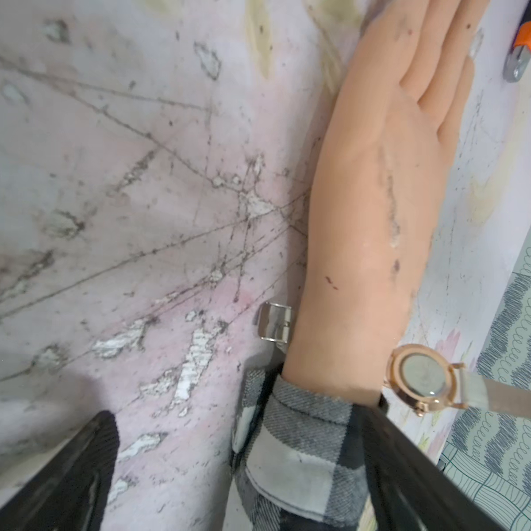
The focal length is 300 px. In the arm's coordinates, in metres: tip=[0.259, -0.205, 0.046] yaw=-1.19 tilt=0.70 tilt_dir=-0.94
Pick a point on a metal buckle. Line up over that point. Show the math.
Metal buckle: pixel (275, 314)
Going straight down, the gripper lands at: (186, 373)
Error right in the picture ≈ 0.048 m
Error up in the picture ≈ 0.010 m
Picture right, in the arm's axes = (cos(yaw), sin(yaw)) = (cos(-1.19), sin(-1.19)) = (0.372, -0.928)
Picture up, in the arm's axes = (-sin(yaw), cos(yaw)) = (0.928, 0.372)
Move = error right · picture right + error up · picture up = 0.048 · (0.372, -0.928) + 0.010 · (0.928, 0.372) = (0.027, -0.041) m
Goal = tip + move = (0.259, -0.205) + (0.027, -0.041) = (0.286, -0.246) m
Length of the move = √(0.027² + (-0.041)²) = 0.049 m
Lined up already (within 0.02 m)? 0.049 ≥ 0.02, so no
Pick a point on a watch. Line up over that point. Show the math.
Watch: pixel (435, 384)
Going straight down, the gripper lands at: (186, 373)
Error right in the picture ≈ 0.108 m
Error up in the picture ≈ -0.025 m
Picture right, in the arm's axes = (cos(yaw), sin(yaw)) = (cos(-1.19), sin(-1.19)) = (0.372, -0.928)
Picture up, in the arm's axes = (-sin(yaw), cos(yaw)) = (0.928, 0.372)
Move = error right · picture right + error up · picture up = 0.108 · (0.372, -0.928) + (-0.025) · (0.928, 0.372) = (0.017, -0.110) m
Goal = tip + move = (0.259, -0.205) + (0.017, -0.110) = (0.276, -0.315) m
Length of the move = √(0.017² + (-0.110)²) = 0.111 m
Lined up already (within 0.02 m)? 0.111 ≥ 0.02, so no
